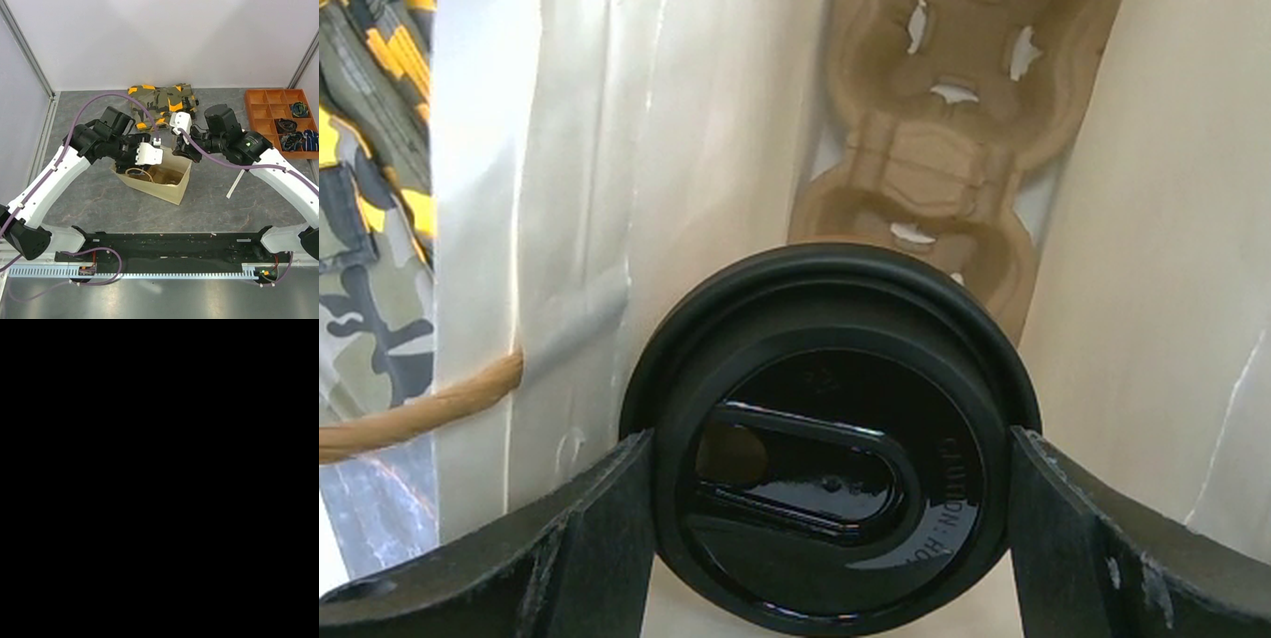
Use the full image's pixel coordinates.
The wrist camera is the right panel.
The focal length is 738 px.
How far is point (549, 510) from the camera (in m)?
0.10
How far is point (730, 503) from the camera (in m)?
0.14
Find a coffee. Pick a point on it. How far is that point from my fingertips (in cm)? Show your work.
Where the fingertips would meet: pixel (837, 446), depth ≈ 14.9 cm
Coffee: pixel (832, 467), depth ≈ 14.5 cm
Ahead = object depth - fingertip depth = 14.5 - 14.9 = -0.4 cm
Right of the fingertips ≈ -0.1 cm
Down from the fingertips ≈ 0.4 cm
Distance = sqrt(ahead^2 + right^2 + down^2) = sqrt((-0.4)^2 + (-0.1)^2 + 0.4^2) = 0.6 cm
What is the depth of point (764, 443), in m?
0.14
